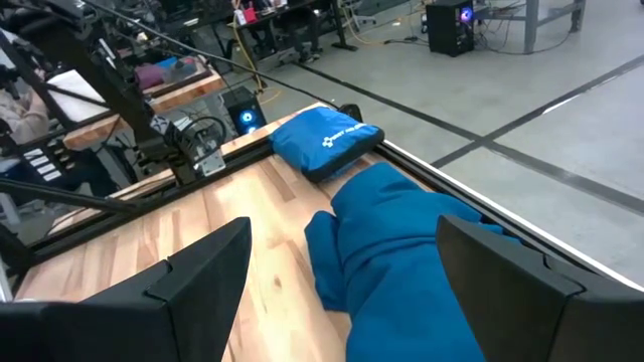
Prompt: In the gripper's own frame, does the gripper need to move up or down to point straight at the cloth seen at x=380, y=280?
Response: down

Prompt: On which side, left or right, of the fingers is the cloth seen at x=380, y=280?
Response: right

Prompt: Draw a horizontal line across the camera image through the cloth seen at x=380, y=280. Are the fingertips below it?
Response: no

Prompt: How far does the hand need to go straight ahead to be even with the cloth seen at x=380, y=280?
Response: 7.0 inches

